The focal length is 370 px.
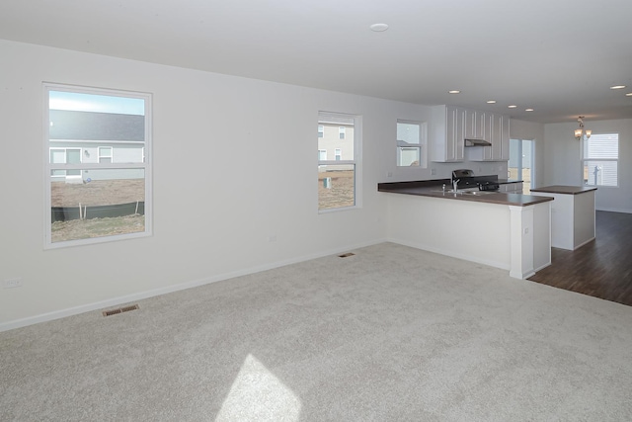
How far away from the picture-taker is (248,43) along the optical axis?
10.1 ft

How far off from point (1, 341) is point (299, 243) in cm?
310

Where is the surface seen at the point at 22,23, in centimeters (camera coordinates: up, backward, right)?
(131, -259, -205)

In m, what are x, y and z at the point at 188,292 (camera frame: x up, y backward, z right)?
(-0.84, -3.88, -1.33)

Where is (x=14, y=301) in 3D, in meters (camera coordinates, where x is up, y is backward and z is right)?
(-0.75, -3.08, -2.50)

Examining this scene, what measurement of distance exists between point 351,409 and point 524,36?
301 centimetres

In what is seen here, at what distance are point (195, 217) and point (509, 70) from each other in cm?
376

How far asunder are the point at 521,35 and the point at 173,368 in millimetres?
3538

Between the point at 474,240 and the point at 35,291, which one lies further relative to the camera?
the point at 474,240

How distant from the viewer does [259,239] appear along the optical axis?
4.54 m

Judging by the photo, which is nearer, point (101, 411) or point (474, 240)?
point (101, 411)

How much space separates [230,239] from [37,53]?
7.95 ft

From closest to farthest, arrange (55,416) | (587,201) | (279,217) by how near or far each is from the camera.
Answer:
1. (55,416)
2. (279,217)
3. (587,201)

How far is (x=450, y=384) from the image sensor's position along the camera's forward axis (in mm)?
2201

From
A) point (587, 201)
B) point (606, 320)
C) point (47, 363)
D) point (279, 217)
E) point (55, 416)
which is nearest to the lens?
point (55, 416)

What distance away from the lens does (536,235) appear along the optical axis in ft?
14.6

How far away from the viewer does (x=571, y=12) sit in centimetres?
250

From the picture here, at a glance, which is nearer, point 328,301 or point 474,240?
point 328,301

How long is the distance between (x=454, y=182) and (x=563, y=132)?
5808 millimetres

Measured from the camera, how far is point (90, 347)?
272cm

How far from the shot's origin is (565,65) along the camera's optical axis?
3.88m

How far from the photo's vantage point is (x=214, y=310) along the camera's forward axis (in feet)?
11.1

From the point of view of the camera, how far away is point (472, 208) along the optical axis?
490cm
